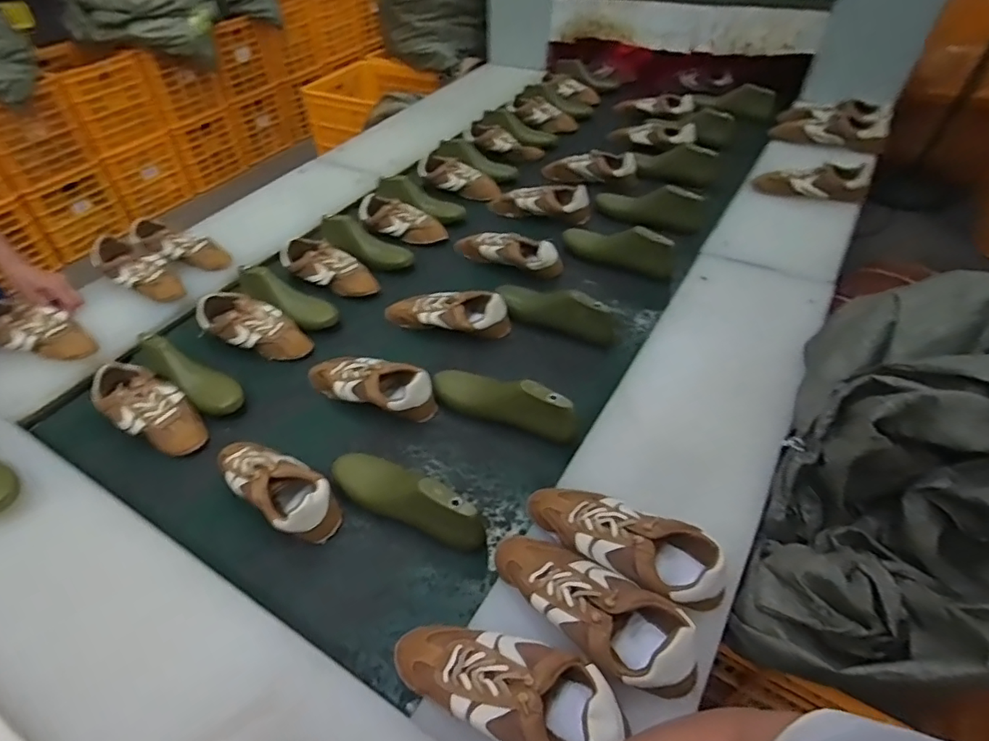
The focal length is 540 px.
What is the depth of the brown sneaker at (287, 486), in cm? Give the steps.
Opposite edges: (220, 452), (340, 527)
True span parallel to the image plane ≈ 20.5 cm
Apparent span = sqrt((340 - 220)^2 + (527 - 452)^2) = 142 px
Distance = focal length * true span / apparent span = 540 * 20.5 / 142 = 78.0 cm
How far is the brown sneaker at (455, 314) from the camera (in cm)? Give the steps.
Opposite edges: (385, 309), (509, 317)
True span parallel to the image plane ≈ 23.8 cm
Apparent span = sqrt((509 - 385)^2 + (317 - 309)^2) = 124 px
Distance = focal length * true span / apparent span = 540 * 23.8 / 124 = 103.6 cm
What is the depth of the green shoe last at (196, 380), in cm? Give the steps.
Opposite edges: (138, 344), (243, 406)
True span parallel to the image plane ≈ 21.5 cm
Apparent span = sqrt((243 - 138)^2 + (406 - 344)^2) = 122 px
Distance = focal length * true span / apparent span = 540 * 21.5 / 122 = 95.2 cm
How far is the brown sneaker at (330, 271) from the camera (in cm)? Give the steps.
Opposite edges: (282, 249), (380, 289)
True span parallel to the image plane ≈ 22.9 cm
Apparent span = sqrt((380 - 282)^2 + (289 - 249)^2) = 106 px
Distance = focal length * true span / apparent span = 540 * 22.9 / 106 = 116.7 cm
